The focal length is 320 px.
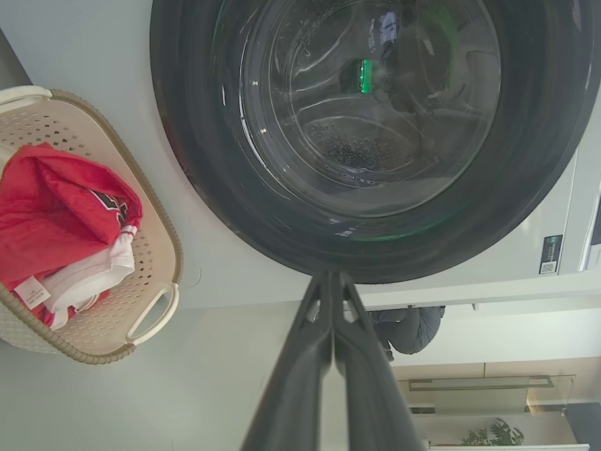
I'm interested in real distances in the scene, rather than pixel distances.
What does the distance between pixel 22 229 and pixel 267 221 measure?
0.272 meters

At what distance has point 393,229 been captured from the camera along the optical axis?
43.9 centimetres

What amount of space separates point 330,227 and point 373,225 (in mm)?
61

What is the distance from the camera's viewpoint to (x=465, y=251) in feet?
1.316

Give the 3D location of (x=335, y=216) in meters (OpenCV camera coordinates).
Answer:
(0.051, -0.012, 0.454)

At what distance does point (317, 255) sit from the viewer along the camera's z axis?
450 millimetres

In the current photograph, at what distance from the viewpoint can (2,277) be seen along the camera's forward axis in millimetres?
344

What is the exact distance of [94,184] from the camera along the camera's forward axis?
38.1 cm

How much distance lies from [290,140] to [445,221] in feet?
0.779

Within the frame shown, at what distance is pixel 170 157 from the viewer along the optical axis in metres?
0.470

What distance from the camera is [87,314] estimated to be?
0.463 m

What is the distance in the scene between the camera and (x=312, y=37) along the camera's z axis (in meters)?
0.402

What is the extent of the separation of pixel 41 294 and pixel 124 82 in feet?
0.867

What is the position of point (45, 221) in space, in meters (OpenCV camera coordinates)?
(-0.286, -0.004, 0.378)

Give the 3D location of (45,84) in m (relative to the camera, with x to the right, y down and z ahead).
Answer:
(-0.305, -0.170, 0.407)

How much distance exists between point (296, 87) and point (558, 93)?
0.976ft

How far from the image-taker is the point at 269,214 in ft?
1.496

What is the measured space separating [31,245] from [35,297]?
0.058 meters
